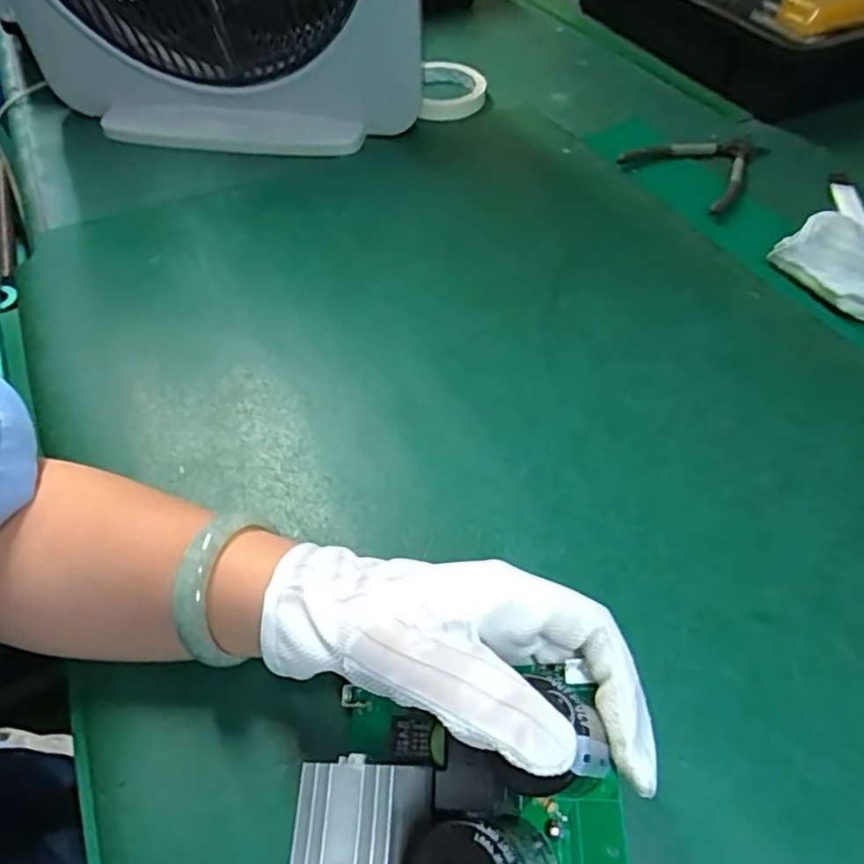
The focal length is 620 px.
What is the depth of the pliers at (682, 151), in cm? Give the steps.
Edges: (622, 153), (730, 210)
Physical span parallel to the image plane ≈ 11.3 cm
Span in pixels = √((730 − 622)² + (210 − 153)²) = 122 px
Depth = focal length × physical span / span in pixels = 620 × 11.3 / 122 = 57.4 cm
